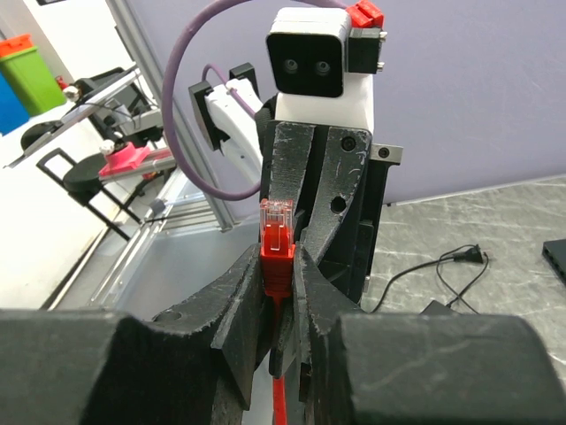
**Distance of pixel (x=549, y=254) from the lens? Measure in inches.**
19.7 inches

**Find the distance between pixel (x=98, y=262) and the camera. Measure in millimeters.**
2506 millimeters

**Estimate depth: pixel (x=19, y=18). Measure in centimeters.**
241.1 centimeters

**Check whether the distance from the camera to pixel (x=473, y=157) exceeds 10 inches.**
yes

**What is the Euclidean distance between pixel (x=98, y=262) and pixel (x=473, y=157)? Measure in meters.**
2.570 meters

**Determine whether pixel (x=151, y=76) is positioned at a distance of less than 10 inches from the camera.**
no

